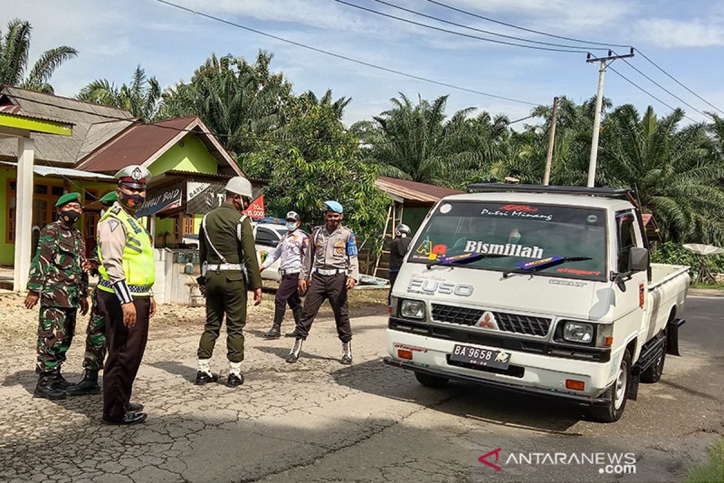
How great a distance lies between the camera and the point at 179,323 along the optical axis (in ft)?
35.4

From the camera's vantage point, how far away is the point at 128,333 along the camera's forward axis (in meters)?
5.00

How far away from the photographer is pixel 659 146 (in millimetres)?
27500

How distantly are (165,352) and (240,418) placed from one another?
10.1ft

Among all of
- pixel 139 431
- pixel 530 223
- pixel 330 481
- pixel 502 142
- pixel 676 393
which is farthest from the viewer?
pixel 502 142

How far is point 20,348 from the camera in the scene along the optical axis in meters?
8.13

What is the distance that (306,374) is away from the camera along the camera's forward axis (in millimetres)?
7133

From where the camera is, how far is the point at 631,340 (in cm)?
599

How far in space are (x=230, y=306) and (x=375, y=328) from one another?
501cm

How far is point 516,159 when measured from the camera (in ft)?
102

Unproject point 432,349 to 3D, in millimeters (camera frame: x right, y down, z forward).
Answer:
(596, 913, 5629)

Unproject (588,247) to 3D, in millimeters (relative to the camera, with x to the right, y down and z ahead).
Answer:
(1952, 55, 5723)

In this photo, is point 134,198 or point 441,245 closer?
point 134,198

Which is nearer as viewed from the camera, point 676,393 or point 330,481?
point 330,481

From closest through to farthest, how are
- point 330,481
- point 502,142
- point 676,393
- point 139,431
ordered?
point 330,481, point 139,431, point 676,393, point 502,142

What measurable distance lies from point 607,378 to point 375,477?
2122mm

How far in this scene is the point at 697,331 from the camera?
1282 cm

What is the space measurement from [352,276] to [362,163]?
1223 centimetres

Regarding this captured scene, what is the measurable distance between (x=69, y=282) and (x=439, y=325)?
10.7ft

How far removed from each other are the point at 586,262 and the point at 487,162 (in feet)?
89.4

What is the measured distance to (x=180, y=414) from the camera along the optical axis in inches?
212

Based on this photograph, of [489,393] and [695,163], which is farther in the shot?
[695,163]

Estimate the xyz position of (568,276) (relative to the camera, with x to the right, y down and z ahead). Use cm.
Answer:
(170, 29, 548)
